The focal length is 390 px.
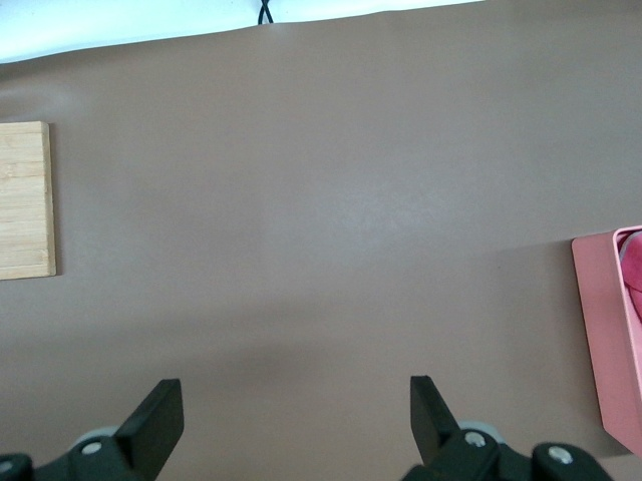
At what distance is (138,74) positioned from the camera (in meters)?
0.607

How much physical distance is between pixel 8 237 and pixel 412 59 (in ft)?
2.213

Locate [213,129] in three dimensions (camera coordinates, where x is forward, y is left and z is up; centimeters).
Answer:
(60.3, 17.2, 17.5)

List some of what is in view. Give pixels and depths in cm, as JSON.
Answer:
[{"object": "bin", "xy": [602, 341], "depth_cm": 55.2}]

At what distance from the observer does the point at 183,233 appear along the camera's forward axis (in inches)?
23.48

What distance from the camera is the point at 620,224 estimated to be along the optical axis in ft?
1.958

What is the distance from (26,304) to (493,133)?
0.768 meters

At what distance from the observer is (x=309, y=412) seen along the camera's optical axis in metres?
0.583

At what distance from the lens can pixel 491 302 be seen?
0.592 m

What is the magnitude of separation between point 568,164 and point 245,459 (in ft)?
2.204

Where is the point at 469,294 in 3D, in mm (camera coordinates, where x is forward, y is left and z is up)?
(592, -224, -80)

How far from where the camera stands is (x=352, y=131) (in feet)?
1.978

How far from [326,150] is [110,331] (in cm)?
43.2

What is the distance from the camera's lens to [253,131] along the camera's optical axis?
603 mm

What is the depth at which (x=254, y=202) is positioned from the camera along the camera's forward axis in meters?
0.598
